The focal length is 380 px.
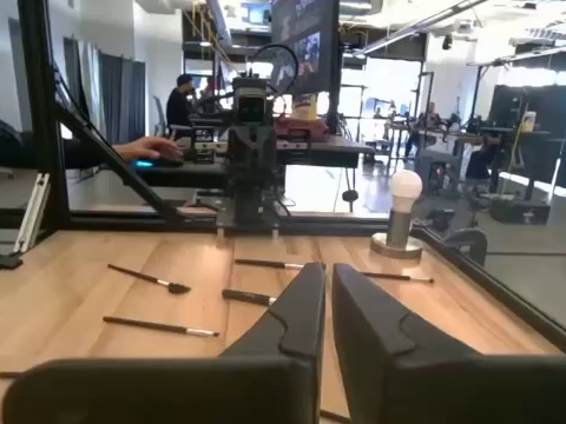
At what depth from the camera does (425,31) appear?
446.6 cm

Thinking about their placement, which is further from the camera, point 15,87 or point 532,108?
point 15,87

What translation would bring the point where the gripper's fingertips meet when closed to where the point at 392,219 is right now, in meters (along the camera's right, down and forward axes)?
(0.191, -0.005, 0.602)

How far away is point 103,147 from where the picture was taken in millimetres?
710

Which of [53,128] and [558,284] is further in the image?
[558,284]

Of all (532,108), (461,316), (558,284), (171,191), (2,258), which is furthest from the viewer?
(532,108)

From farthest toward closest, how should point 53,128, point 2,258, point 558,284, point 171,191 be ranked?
1. point 558,284
2. point 171,191
3. point 53,128
4. point 2,258

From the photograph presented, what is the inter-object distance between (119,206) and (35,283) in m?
0.337

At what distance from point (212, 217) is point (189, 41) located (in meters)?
4.383

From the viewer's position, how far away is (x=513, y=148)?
157.90 inches

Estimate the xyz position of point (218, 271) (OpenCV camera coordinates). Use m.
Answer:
(-0.099, 0.092, 0.595)

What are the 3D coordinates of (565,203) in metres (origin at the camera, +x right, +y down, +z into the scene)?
(3.521, -0.110, 4.634)

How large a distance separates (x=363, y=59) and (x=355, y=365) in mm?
4824

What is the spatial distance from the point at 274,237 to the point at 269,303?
0.852 feet

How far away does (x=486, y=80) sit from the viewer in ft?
14.635

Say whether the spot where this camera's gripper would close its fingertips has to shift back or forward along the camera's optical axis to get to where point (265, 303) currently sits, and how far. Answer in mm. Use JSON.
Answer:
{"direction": "forward", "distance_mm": 395}

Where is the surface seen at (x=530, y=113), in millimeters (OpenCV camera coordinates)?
(2621, -1044, 3962)

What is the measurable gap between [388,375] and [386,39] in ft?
16.238

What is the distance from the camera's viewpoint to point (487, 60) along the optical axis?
4.423 metres

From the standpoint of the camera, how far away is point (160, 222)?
2.467 feet

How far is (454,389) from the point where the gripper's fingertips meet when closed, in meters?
0.066

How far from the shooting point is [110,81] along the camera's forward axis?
4.568 meters

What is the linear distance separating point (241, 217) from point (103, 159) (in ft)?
0.905

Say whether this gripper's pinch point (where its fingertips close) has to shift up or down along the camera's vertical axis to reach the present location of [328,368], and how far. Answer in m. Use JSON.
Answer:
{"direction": "down", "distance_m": 0.140}

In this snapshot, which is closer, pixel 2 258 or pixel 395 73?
pixel 2 258

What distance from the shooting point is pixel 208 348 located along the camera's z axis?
0.410 metres

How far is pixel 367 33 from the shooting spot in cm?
444.9
